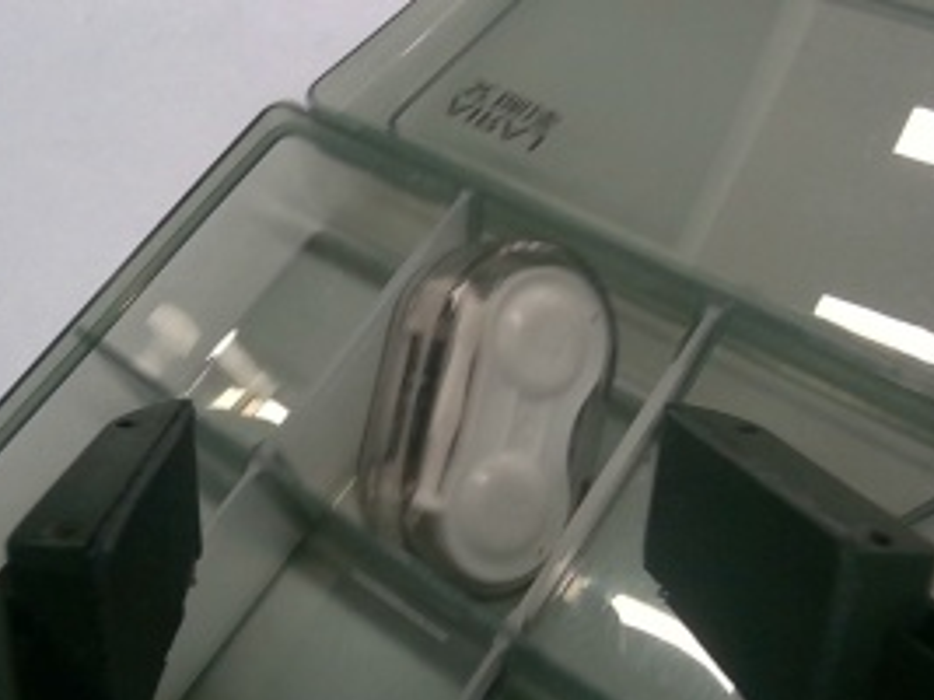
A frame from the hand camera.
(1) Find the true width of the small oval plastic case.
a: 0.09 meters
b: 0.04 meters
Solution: b
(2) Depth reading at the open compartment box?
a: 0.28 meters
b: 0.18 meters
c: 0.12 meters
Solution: b
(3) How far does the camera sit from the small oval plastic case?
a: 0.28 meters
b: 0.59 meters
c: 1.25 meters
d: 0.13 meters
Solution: d
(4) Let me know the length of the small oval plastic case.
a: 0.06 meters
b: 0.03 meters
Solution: a
